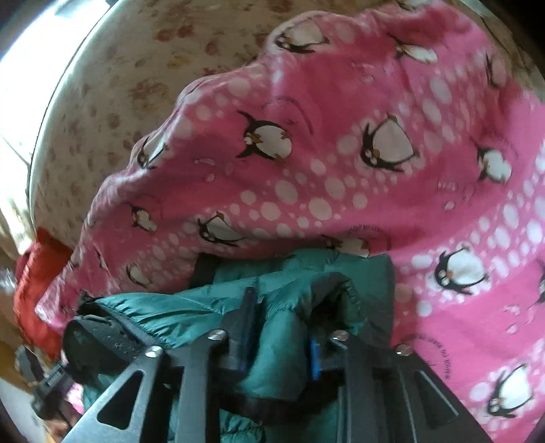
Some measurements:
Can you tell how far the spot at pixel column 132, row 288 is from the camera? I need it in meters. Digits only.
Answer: 0.308
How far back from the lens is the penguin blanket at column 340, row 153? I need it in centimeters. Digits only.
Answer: 16.5
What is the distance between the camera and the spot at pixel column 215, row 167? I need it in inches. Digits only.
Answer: 7.3
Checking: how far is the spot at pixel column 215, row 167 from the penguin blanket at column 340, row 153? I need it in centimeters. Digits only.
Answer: 11.6
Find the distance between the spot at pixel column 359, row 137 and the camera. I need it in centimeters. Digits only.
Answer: 15.5
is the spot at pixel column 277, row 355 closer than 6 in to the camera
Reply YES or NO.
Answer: YES
